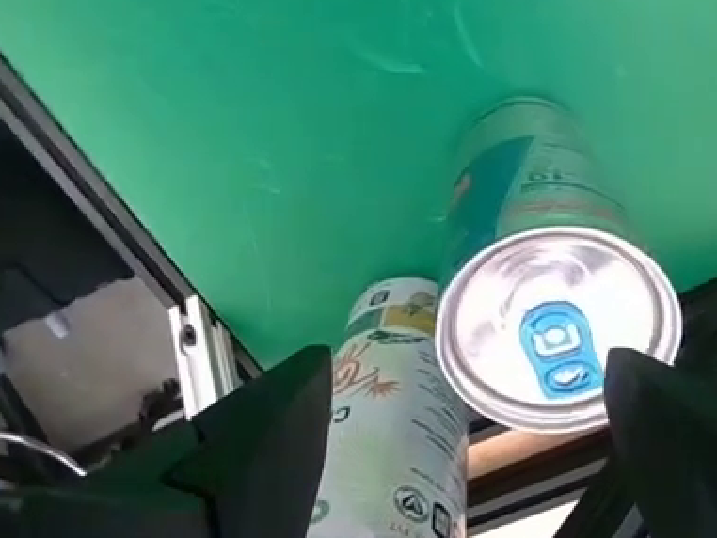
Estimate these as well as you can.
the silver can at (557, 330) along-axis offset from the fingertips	2 centimetres.
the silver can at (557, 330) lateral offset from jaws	2 centimetres right.
